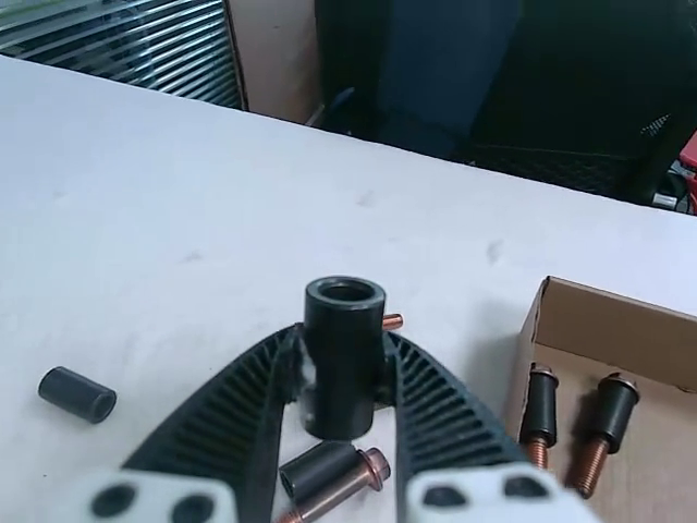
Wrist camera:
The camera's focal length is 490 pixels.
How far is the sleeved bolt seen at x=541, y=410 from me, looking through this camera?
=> 24.3 cm.
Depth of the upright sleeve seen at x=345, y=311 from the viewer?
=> 11.3 cm.
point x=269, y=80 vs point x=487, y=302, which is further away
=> Point x=269, y=80.
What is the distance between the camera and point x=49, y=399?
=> 24.3 cm.
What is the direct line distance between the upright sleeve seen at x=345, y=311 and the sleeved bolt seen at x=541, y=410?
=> 17.1 cm.
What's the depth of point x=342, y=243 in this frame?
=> 36.2 cm.
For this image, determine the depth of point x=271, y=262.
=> 34.2 cm.
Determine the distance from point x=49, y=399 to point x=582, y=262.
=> 34.3 cm.
